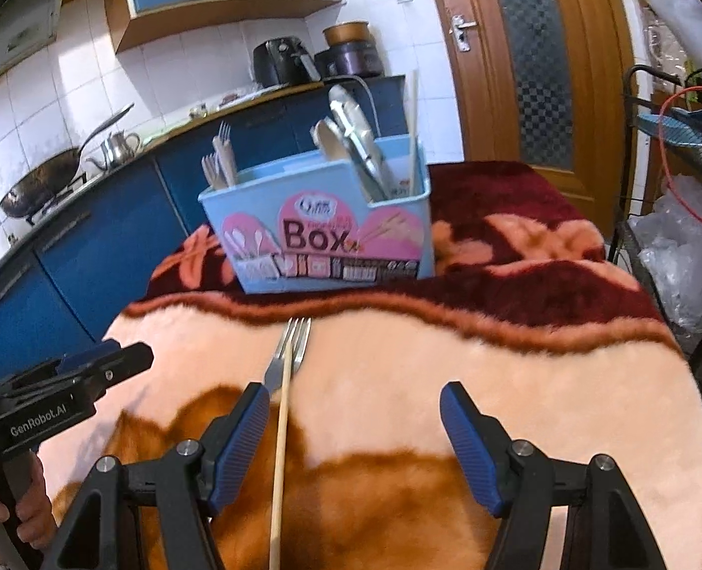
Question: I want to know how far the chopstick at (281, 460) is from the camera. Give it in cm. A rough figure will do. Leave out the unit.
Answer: 14

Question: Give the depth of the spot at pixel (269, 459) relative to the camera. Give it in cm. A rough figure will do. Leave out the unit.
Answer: 15

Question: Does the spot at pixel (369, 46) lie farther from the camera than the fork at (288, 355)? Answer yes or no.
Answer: Yes

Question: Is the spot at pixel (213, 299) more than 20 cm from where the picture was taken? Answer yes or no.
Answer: Yes

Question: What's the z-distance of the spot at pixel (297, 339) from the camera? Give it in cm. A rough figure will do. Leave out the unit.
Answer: 22

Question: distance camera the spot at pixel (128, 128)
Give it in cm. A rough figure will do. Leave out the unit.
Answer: 86

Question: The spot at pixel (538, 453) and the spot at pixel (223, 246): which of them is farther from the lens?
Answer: spot at pixel (223, 246)

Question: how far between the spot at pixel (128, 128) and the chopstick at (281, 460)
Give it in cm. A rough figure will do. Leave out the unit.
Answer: 132

